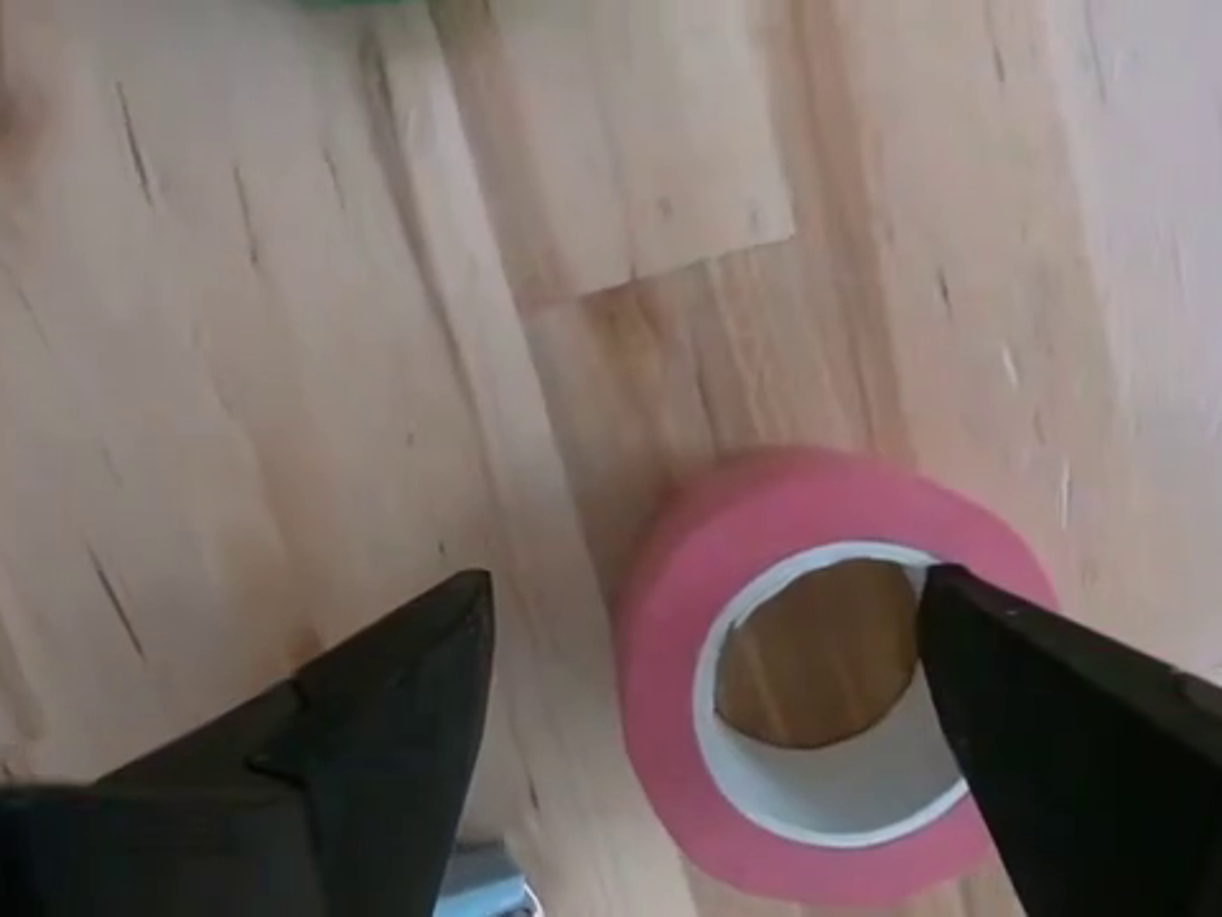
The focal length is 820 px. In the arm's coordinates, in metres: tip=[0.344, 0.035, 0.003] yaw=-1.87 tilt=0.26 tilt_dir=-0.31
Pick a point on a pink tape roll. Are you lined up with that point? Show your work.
Pink tape roll: at (831, 673)
Where the gripper would land: (720, 599)
Offset right in the picture ≈ 0.019 m
Offset up in the picture ≈ -0.018 m
Picture right, in the arm's axes = (cos(yaw), sin(yaw)) = (cos(-1.87), sin(-1.87)) = (-0.295, -0.956)
Picture up, in the arm's axes = (-sin(yaw), cos(yaw)) = (0.956, -0.295)
Move = offset right × picture right + offset up × picture up = 0.019 × (-0.295, -0.956) + (-0.018) × (0.956, -0.295) = (-0.023, -0.013) m
Target = tip + move = (0.344, 0.035) + (-0.023, -0.013) = (0.321, 0.022) m
Length of the move = √((-0.023)² + (-0.013)²) = 0.026 m
Lined up (within 0.02 m)? 0.026 ≥ 0.02, so no
